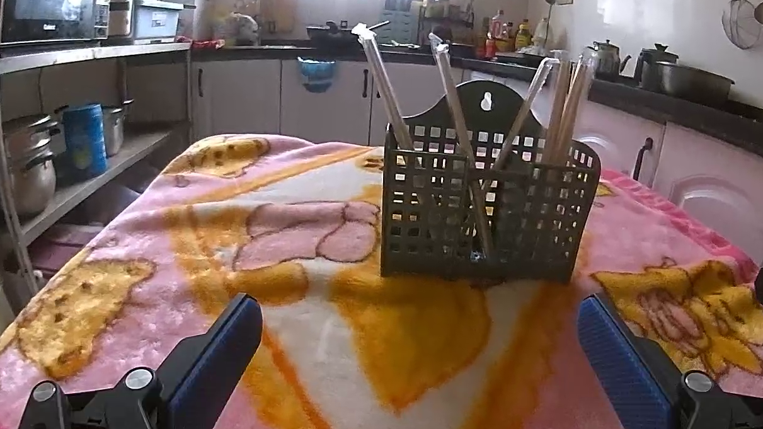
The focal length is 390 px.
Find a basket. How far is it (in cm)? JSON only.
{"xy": [538, 205], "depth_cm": 30.5}
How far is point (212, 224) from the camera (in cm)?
36.3
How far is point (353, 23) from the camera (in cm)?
205.9
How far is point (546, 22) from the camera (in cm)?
183.7
